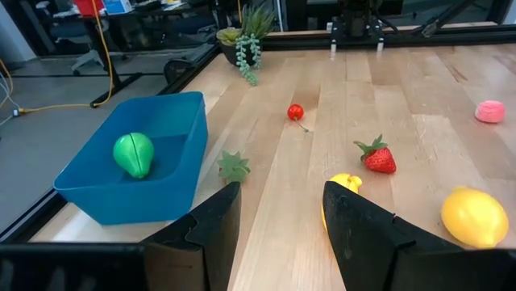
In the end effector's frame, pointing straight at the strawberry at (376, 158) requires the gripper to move down.
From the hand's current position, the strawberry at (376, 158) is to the right.
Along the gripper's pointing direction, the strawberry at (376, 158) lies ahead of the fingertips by 17.8 cm.
